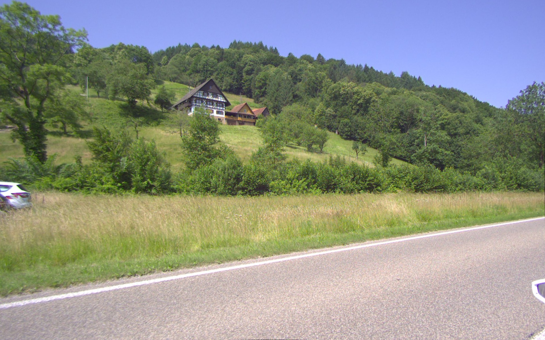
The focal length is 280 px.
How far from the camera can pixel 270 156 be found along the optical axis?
4315cm

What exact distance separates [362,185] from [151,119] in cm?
6650

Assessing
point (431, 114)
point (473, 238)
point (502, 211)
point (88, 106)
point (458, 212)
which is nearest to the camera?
point (473, 238)

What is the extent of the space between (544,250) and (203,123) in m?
38.3

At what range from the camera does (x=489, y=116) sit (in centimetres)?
4800

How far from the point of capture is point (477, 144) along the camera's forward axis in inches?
2084

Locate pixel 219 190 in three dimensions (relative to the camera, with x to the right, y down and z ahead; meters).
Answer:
(-5.45, 1.76, 27.50)

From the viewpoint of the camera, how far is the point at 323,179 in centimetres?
3013

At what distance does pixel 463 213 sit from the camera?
1104 centimetres

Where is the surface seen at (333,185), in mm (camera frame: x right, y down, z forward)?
(6611, 1463, 31194)

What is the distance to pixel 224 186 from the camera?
87.7ft

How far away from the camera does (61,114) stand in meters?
36.3

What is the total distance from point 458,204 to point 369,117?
42468 millimetres

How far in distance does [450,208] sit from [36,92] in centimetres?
4316

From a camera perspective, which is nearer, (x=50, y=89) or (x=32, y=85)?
(x=32, y=85)

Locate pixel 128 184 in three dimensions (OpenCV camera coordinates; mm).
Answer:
(-13872, 1171, 26586)

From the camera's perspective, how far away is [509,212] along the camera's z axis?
1240cm

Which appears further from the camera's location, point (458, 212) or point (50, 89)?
point (50, 89)

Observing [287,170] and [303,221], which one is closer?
[303,221]

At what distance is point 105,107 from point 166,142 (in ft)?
103

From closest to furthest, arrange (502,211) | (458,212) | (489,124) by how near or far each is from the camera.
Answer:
(458,212) → (502,211) → (489,124)

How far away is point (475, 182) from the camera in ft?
116

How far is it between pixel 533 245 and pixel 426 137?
55878 millimetres
